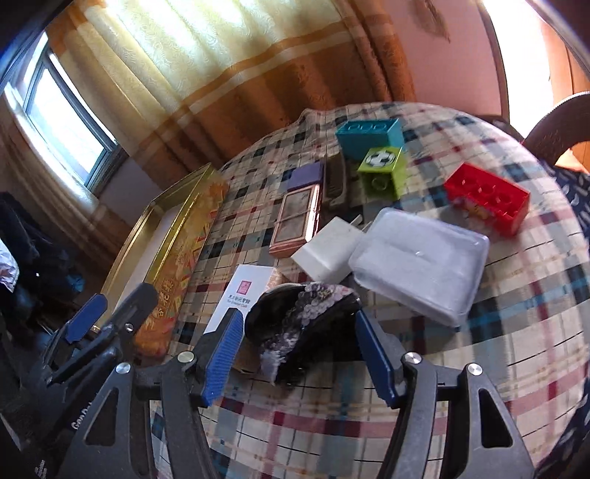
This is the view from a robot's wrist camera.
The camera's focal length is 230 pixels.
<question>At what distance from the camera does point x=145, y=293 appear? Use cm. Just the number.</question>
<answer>12.1</answer>
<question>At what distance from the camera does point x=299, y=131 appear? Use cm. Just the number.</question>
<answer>35.6</answer>
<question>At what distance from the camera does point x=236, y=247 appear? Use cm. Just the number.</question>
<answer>24.9</answer>
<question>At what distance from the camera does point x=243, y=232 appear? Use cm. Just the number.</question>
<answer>25.9</answer>
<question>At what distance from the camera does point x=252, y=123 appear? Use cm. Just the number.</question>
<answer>61.2</answer>
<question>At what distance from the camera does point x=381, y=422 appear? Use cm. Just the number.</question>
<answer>8.9</answer>
